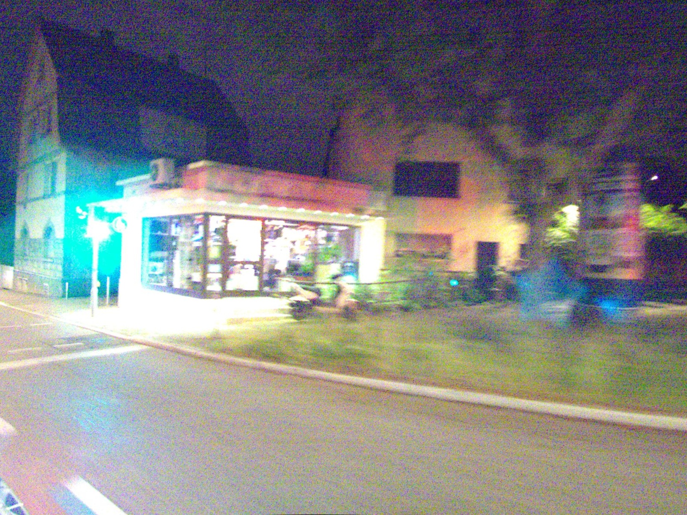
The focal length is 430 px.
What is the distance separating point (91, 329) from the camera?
997 centimetres

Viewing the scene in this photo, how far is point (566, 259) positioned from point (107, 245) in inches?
814

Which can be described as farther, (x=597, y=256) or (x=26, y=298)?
(x=26, y=298)

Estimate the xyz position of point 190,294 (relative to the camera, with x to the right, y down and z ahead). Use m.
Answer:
(-4.05, 0.96, 11.16)

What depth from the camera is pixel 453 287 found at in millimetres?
13256

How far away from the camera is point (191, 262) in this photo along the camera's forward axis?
40.4 ft

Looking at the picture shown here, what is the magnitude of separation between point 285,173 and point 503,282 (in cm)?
747

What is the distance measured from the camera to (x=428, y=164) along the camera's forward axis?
17.7 metres

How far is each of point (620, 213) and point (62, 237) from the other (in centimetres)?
2058

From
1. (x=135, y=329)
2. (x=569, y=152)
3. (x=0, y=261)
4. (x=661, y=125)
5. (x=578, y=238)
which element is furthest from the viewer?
(x=0, y=261)

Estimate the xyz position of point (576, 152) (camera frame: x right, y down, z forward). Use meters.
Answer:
(9.60, -4.21, 18.25)

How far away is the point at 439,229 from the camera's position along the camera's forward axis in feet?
50.8

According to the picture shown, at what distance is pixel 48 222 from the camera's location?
19.9 meters

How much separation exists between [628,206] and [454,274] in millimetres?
5039

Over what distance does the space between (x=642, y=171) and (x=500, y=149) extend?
4918 mm

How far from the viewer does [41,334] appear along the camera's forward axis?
9314mm

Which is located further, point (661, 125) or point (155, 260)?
point (155, 260)

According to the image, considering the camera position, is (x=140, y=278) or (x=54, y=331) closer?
(x=54, y=331)

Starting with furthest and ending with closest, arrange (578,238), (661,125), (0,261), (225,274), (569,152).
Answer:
1. (0,261)
2. (569,152)
3. (578,238)
4. (225,274)
5. (661,125)

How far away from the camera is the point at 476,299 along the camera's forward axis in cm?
1311

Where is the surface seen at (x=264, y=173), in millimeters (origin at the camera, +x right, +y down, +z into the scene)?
(-2168, -2247, 11600)

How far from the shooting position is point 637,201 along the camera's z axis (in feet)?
31.8

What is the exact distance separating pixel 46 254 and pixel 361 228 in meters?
16.9
